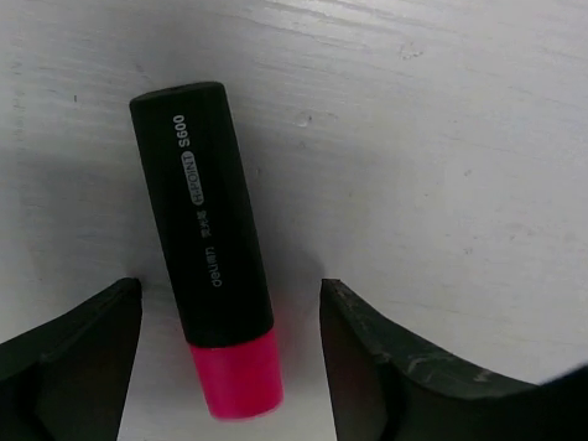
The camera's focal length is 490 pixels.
Can the hand, opened 3 inches, get around the pink-ended marker? Yes.
What distance is the pink-ended marker from the camera at? Tell me briefly. Maybe 5.1 inches.
